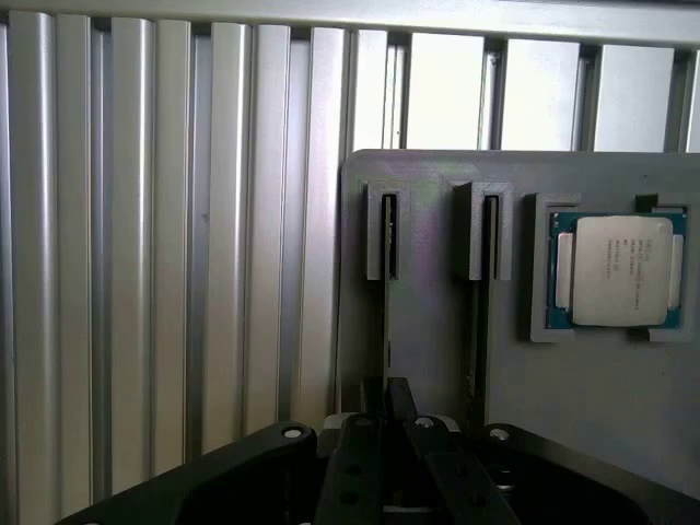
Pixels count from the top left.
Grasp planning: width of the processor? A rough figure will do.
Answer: 0.05 metres
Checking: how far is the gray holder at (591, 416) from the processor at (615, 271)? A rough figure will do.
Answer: 0.06 metres
